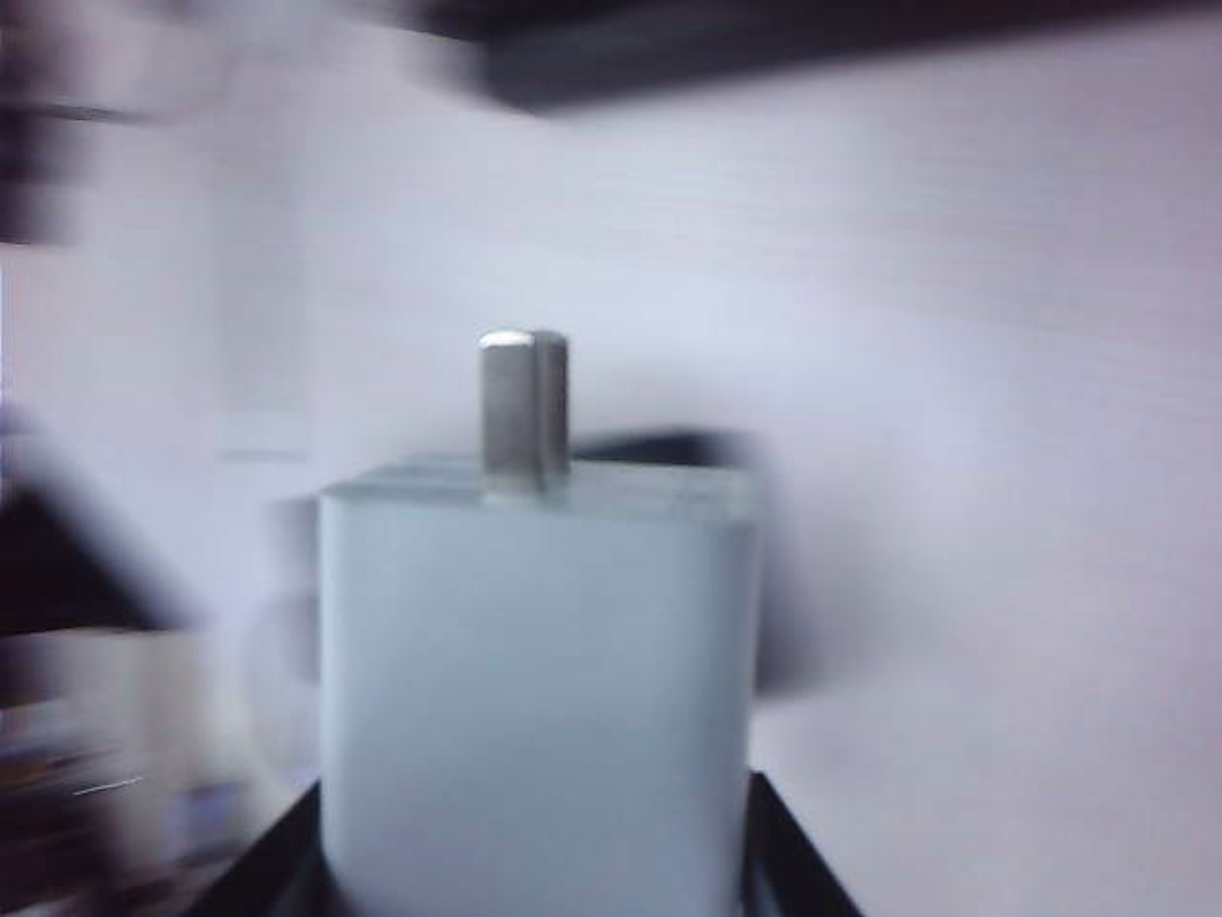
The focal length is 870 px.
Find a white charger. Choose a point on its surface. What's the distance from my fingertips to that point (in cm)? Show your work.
Where the fingertips would meet: pixel (540, 794), depth ≈ 9.6 cm
White charger: pixel (533, 669), depth ≈ 8.2 cm
Forward = object depth − fingertip depth = 8.2 − 9.6 = -1.4 cm
Right of the fingertips ≈ 0.1 cm
Down from the fingertips ≈ -1.7 cm
Straight-line distance = √(forward² + right² + down²) = √((-1.4)² + 0.1² + (-1.7)²) = 2.2 cm
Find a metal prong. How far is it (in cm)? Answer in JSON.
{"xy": [522, 400], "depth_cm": 8.9}
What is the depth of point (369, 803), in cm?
8.6
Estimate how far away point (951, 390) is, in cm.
19.5
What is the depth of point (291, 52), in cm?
40.4
